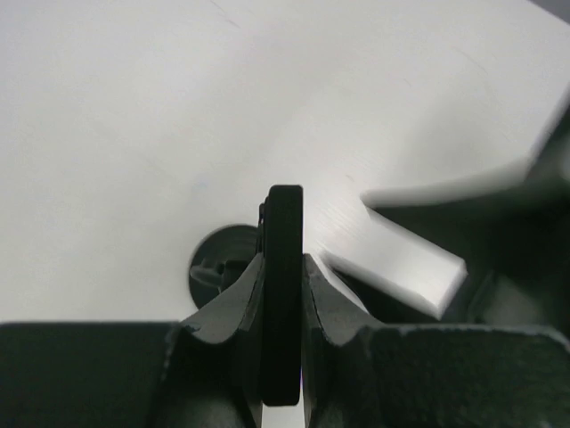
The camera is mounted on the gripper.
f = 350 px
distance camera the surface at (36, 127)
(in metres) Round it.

about 0.35 m

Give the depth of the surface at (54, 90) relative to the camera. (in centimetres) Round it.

about 35 cm

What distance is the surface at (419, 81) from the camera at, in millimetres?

about 369 mm

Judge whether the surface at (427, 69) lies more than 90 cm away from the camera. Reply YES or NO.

NO

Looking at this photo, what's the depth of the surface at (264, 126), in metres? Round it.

about 0.35 m

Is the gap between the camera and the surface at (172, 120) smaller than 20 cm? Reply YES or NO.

NO

